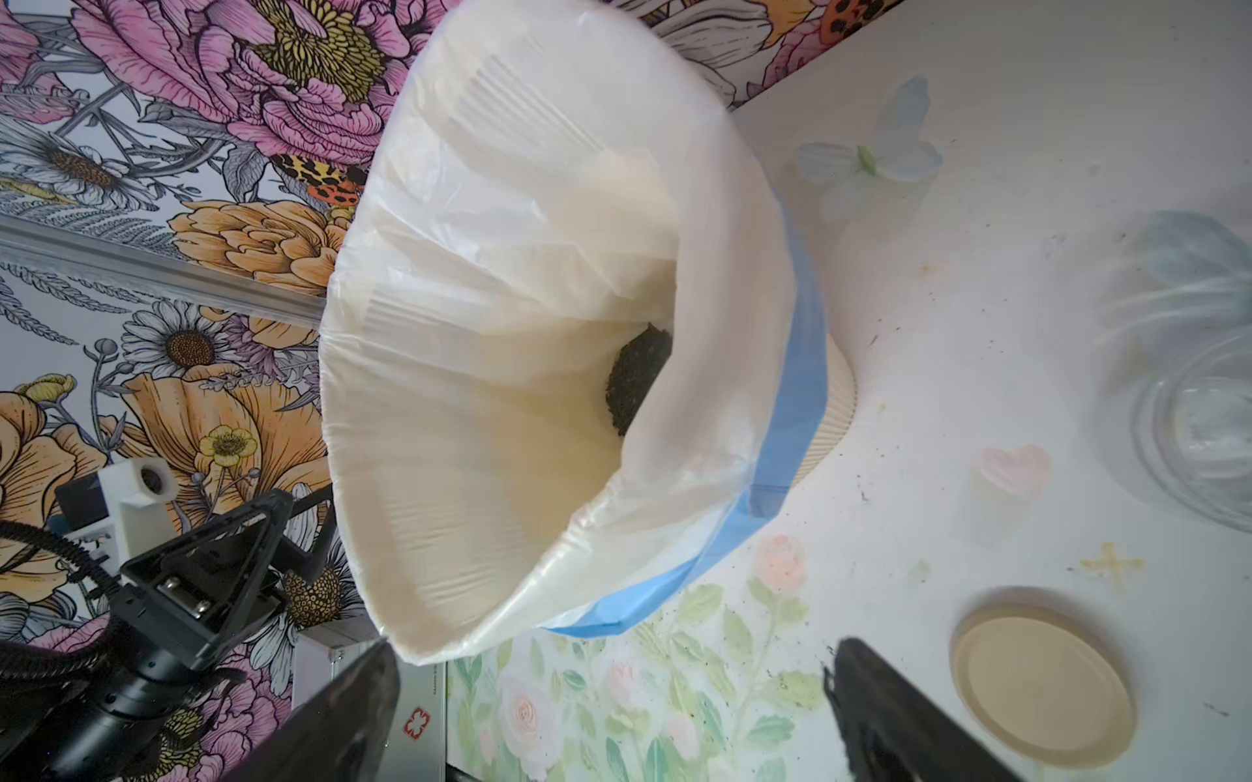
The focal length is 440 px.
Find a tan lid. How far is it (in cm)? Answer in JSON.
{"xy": [1041, 685], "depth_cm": 27.0}
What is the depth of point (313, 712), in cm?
7.1
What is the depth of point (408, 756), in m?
0.60
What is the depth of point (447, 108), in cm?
24.7
